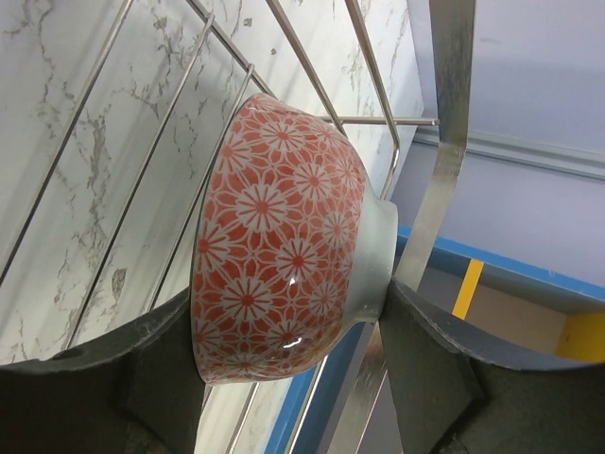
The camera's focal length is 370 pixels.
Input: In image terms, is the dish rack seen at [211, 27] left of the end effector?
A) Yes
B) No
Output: A
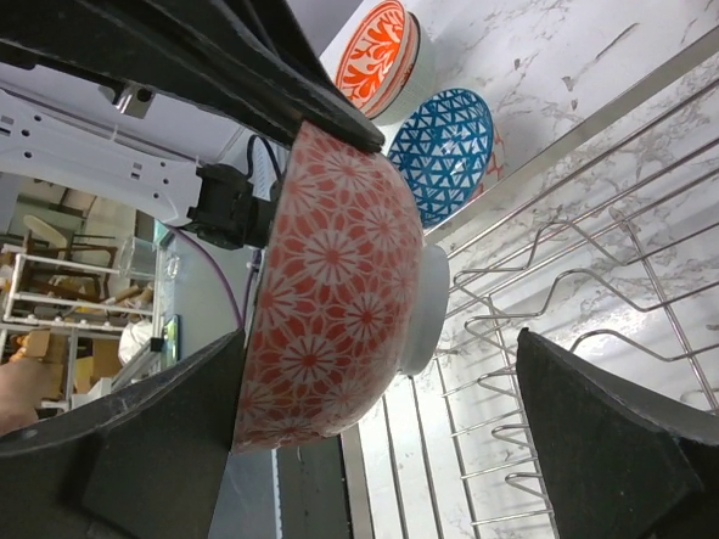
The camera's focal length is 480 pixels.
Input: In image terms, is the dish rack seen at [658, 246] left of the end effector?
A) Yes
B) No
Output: B
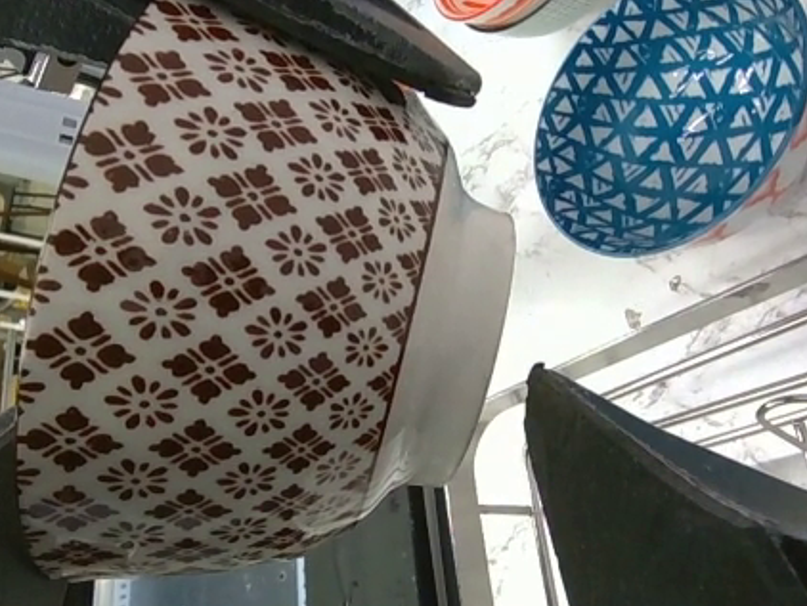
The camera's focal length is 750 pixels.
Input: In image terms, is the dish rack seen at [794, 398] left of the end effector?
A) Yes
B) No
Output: B
